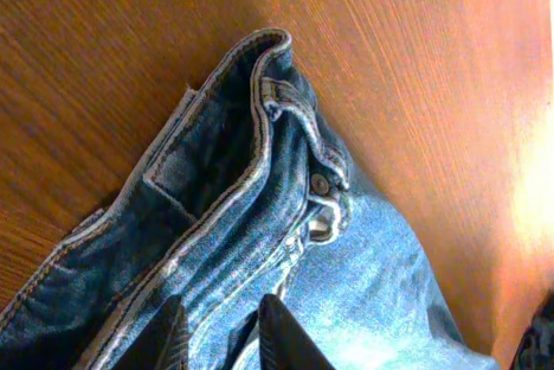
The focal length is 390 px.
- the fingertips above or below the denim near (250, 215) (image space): below
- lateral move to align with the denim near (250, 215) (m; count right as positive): 0.010
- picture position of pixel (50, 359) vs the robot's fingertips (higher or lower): lower
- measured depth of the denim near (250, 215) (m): 0.137
